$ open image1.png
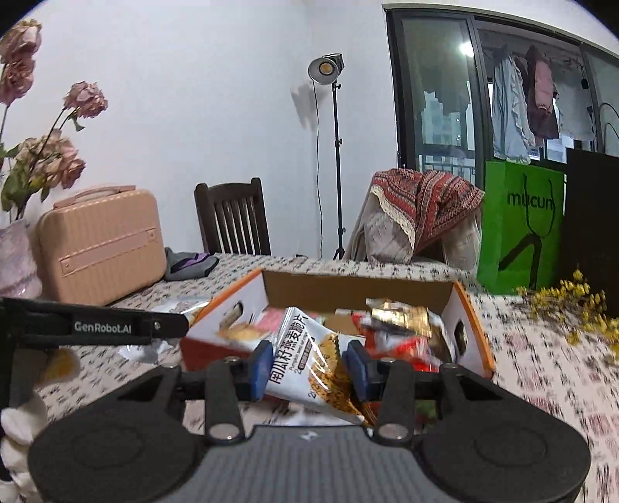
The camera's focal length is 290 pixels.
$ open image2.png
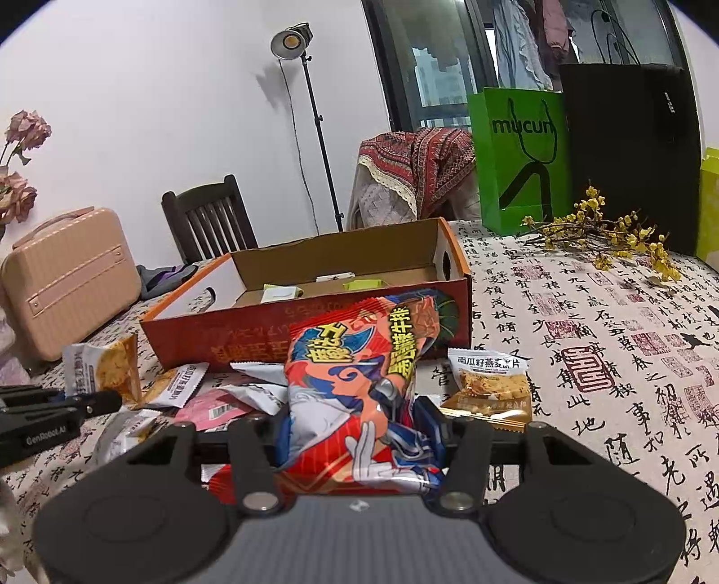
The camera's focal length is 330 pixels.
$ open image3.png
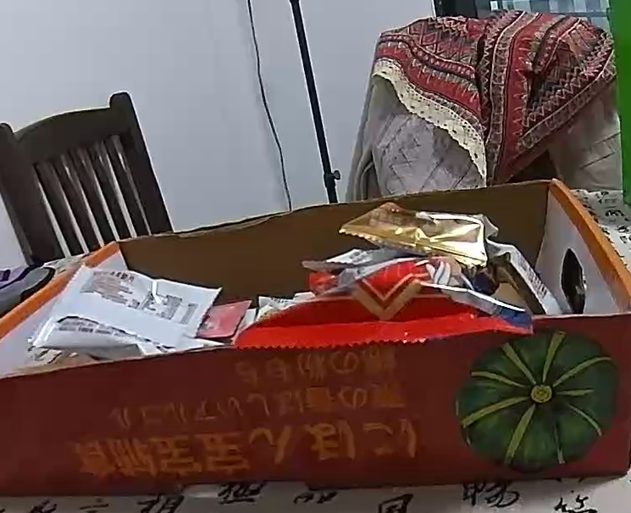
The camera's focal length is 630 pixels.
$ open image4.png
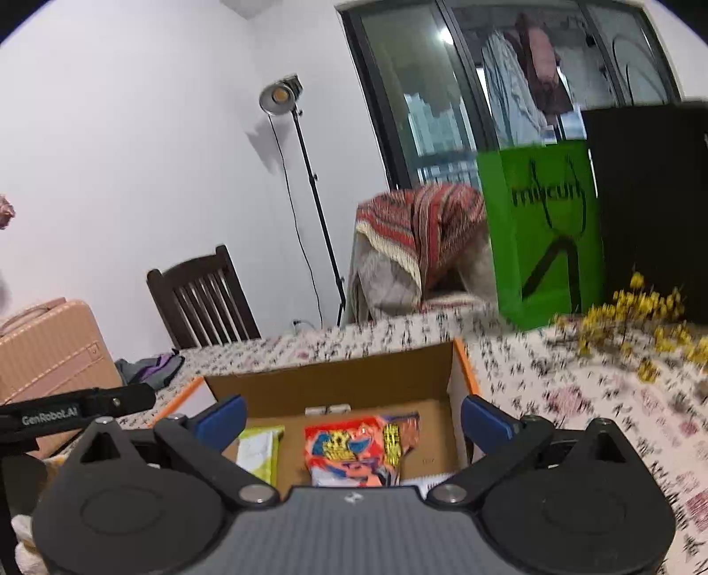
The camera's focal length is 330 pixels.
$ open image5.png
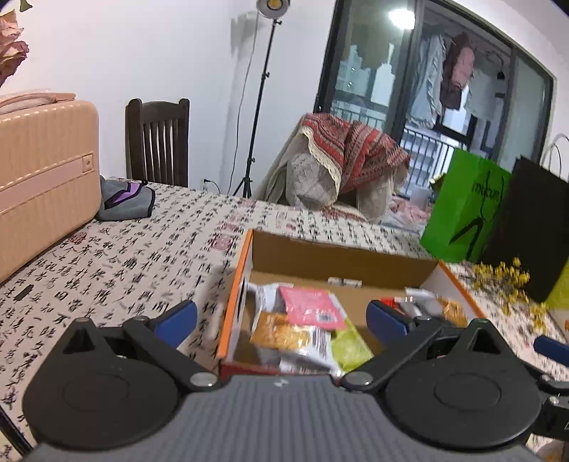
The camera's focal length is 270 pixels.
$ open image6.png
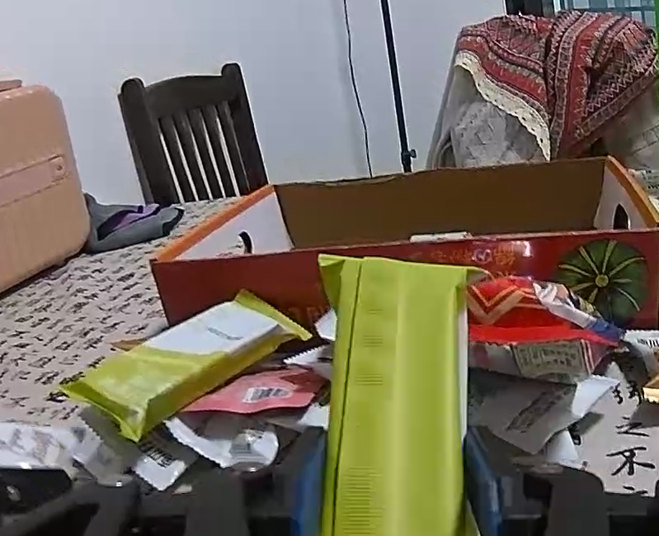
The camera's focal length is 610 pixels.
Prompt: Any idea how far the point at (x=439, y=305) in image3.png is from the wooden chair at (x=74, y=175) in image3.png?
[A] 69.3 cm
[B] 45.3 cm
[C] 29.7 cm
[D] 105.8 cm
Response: D

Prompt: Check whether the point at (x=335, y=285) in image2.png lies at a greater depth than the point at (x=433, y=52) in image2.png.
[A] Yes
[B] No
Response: B

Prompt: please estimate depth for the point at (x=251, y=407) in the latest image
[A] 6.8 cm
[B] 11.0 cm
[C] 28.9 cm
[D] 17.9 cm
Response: C

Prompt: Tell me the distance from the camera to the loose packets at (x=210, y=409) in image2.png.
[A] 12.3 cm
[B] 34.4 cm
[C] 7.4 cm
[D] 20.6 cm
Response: D

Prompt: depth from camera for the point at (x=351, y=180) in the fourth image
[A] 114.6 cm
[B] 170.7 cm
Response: B

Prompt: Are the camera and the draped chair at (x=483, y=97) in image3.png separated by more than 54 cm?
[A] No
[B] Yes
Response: B

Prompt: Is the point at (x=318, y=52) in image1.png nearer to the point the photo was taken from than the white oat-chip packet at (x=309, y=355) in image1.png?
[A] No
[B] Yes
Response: A

